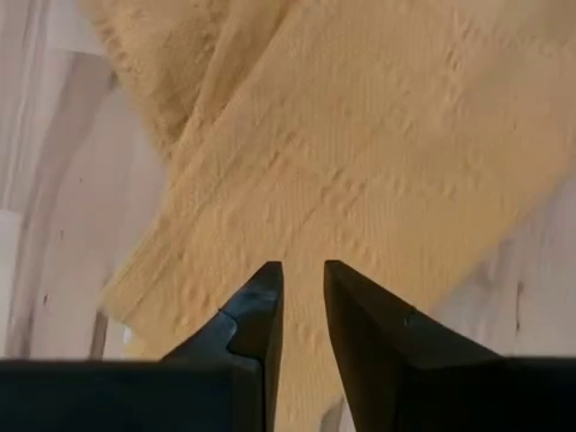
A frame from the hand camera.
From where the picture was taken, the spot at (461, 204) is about 162 millimetres away.
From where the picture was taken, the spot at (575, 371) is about 36 millimetres away.
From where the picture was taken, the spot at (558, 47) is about 160 millimetres away.
